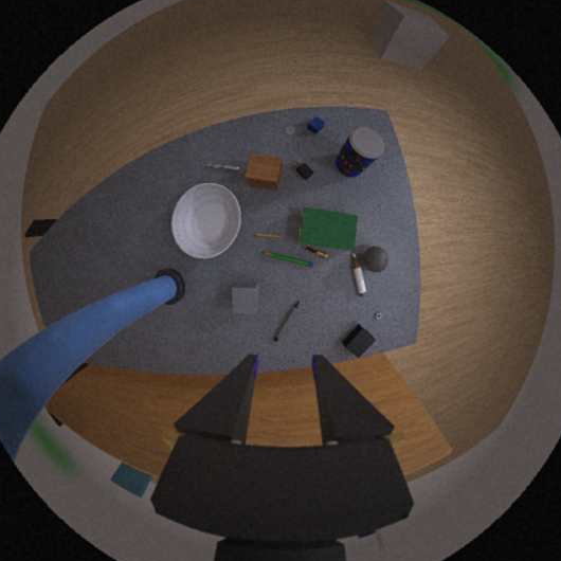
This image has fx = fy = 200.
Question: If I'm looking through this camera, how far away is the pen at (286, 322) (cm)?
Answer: 43.9

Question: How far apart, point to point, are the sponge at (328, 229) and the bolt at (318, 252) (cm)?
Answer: 5.7

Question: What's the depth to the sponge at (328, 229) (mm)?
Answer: 371

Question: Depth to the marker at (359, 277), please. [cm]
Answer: 40.7

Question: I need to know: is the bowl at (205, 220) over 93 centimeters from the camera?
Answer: no

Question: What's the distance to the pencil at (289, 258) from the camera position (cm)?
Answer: 41.3

